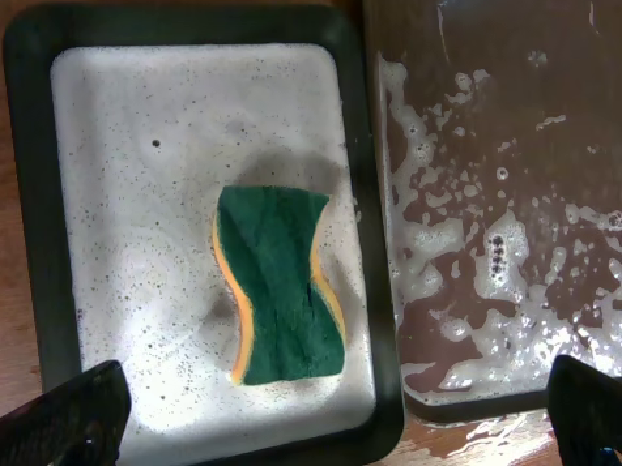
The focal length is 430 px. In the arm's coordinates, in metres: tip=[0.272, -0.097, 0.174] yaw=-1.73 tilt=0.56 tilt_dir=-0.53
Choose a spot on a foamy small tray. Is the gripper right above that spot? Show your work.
Foamy small tray: pixel (178, 101)
Going straight down, the gripper lands at: (281, 305)
Error right in the picture: about -0.065 m
Error up in the picture: about 0.126 m
Picture right, in the arm's axes = (cos(yaw), sin(yaw)) = (cos(-1.73), sin(-1.73)) = (-0.159, -0.987)
Picture up, in the arm's axes = (-sin(yaw), cos(yaw)) = (0.987, -0.159)
Move = error right * picture right + error up * picture up = -0.065 * (-0.159, -0.987) + 0.126 * (0.987, -0.159) = (0.135, 0.044) m
Target = tip + move = (0.272, -0.097) + (0.135, 0.044) = (0.407, -0.053) m
Distance to move = sqrt(0.135^2 + 0.044^2) = 0.142 m
Lined up (within 0.02 m)? 0.142 >= 0.02, so no
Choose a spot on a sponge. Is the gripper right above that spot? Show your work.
Sponge: pixel (292, 349)
Going straight down, the gripper lands at: (281, 305)
Error right in the picture: about 0.007 m
Error up in the picture: about -0.026 m
Picture right, in the arm's axes = (cos(yaw), sin(yaw)) = (cos(-1.73), sin(-1.73)) = (-0.159, -0.987)
Picture up, in the arm's axes = (-sin(yaw), cos(yaw)) = (0.987, -0.159)
Move = error right * picture right + error up * picture up = 0.007 * (-0.159, -0.987) + (-0.026) * (0.987, -0.159) = (-0.027, -0.003) m
Target = tip + move = (0.272, -0.097) + (-0.027, -0.003) = (0.245, -0.100) m
Distance to move = sqrt((-0.027)^2 + (-0.003)^2) = 0.027 m
Lined up (within 0.02 m)? 0.027 >= 0.02, so no
